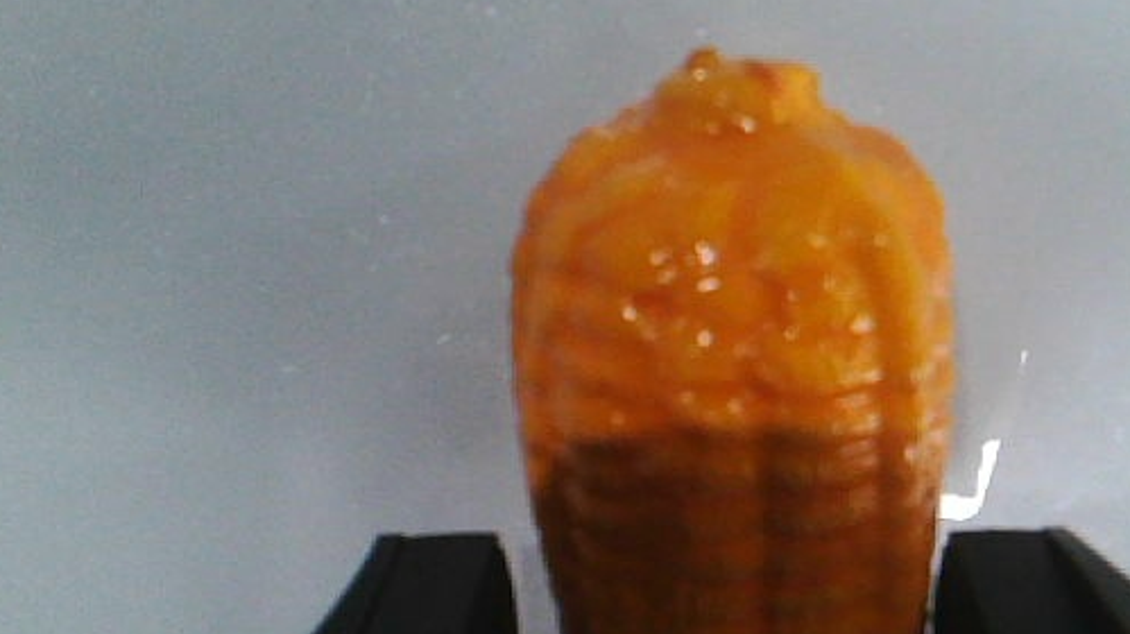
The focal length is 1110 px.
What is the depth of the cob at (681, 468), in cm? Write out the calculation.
Physical size ≈ 3.7 cm
Edge pixels: (526, 468), (940, 468)
Size in pixels = 940 − 526 = 414 px
Distance from the camera = focal length × physical size / size in pixels = 1110 × 3.7 / 414 = 9.9 cm
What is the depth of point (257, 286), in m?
0.137
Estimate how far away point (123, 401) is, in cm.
14.2
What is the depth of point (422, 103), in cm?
12.9
